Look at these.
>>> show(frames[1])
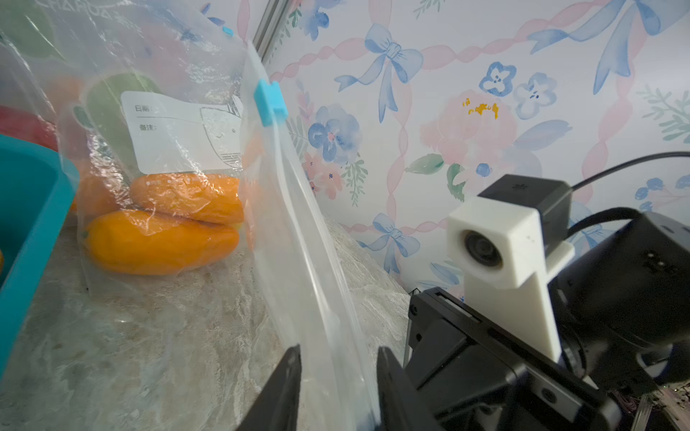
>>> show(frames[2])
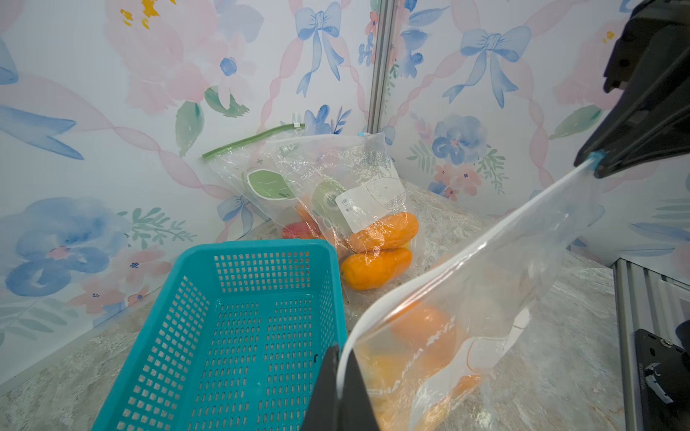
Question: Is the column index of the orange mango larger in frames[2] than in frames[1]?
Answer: Yes

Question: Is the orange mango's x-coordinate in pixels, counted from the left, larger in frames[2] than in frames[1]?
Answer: Yes

